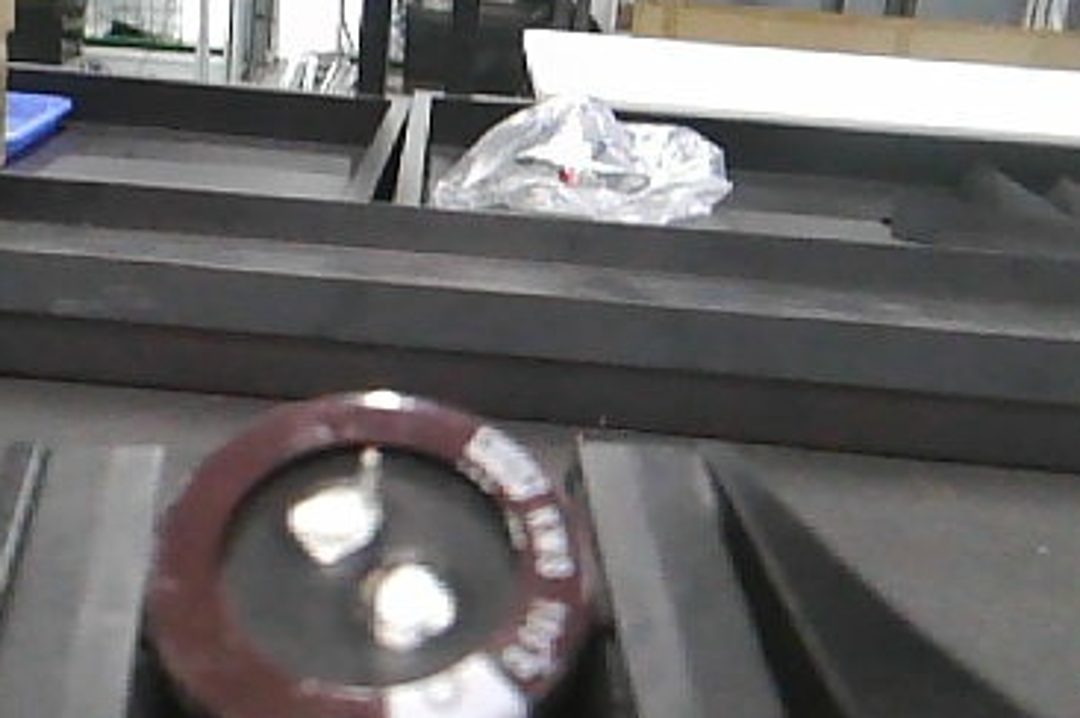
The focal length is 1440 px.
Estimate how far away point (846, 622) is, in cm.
8.8
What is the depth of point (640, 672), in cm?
8.6
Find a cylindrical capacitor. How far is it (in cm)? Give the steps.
Position in the image: (372, 584)
Edge pixels: (157, 650), (581, 650)
Size in pixels = 581 − 157 = 424 px
Physical size ≈ 2.5 cm
Distance from the camera = focal length × physical size / size in pixels = 1440 × 2.5 / 424 = 8.5 cm
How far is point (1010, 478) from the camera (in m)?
0.790
